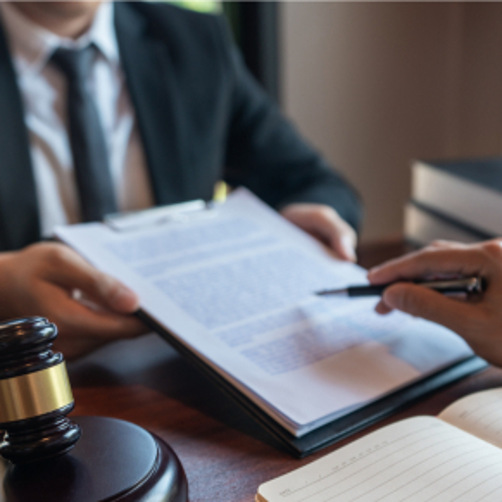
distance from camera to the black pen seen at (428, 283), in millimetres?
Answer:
The camera is 667 mm from the black pen seen at (428, 283).
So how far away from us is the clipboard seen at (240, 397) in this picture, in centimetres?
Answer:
The depth is 60.0 cm.
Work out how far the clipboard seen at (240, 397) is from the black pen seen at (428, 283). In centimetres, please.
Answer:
Around 18.0 cm, point to point.
